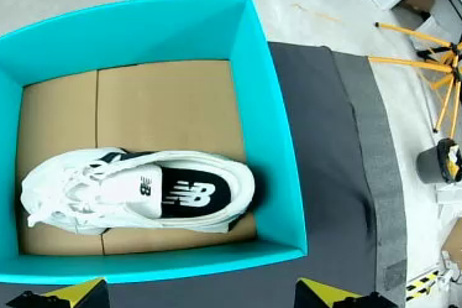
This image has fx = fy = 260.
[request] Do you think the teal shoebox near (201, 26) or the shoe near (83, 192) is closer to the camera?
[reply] The shoe
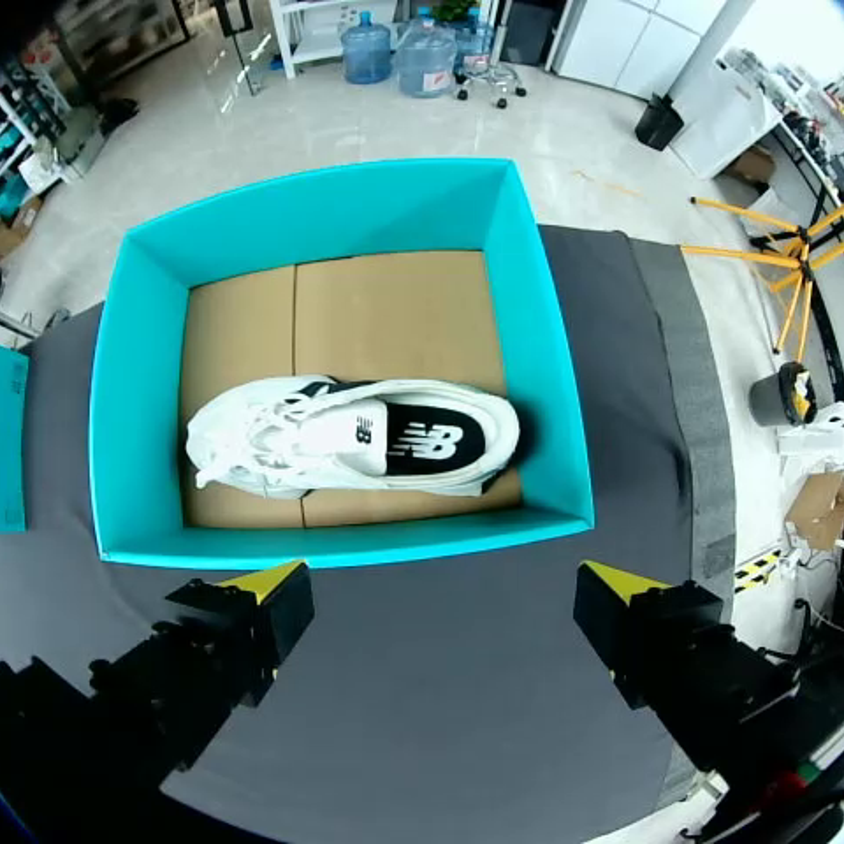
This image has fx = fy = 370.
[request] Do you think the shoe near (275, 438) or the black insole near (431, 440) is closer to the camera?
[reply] The shoe
